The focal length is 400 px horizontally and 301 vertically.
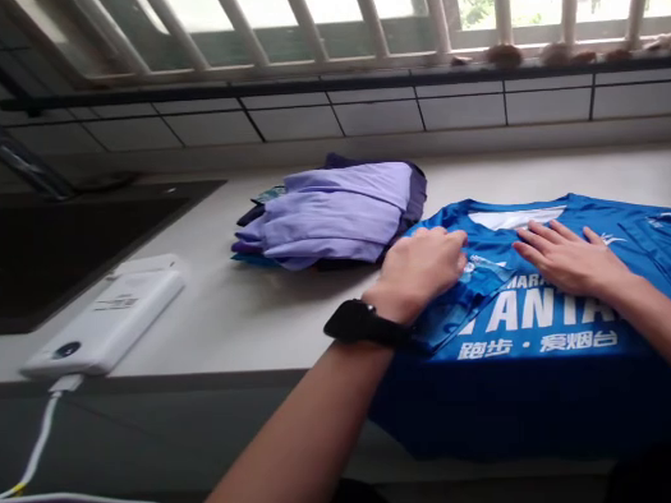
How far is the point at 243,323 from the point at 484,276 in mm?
253

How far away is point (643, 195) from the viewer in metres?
0.444

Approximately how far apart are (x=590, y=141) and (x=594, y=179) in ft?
0.577

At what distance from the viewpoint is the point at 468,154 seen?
2.346 ft

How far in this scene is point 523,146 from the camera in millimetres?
665

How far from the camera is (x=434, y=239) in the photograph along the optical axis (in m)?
0.388

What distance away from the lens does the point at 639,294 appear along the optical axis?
28.6cm

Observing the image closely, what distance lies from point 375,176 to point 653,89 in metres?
0.502

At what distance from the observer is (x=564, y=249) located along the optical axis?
0.389 m

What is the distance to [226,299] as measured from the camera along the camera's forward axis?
20.98 inches

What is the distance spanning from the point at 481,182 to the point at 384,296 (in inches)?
14.54

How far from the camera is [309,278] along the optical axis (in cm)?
51.3

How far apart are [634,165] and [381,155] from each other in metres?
0.466

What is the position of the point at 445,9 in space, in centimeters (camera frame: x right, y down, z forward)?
(14.3, -47.1, 53.8)

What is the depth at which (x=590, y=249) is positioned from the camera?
0.377 metres

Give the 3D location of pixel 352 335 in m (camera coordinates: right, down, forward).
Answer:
(0.014, 0.081, 0.321)

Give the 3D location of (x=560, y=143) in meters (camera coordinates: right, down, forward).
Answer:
(0.391, -0.261, 0.637)
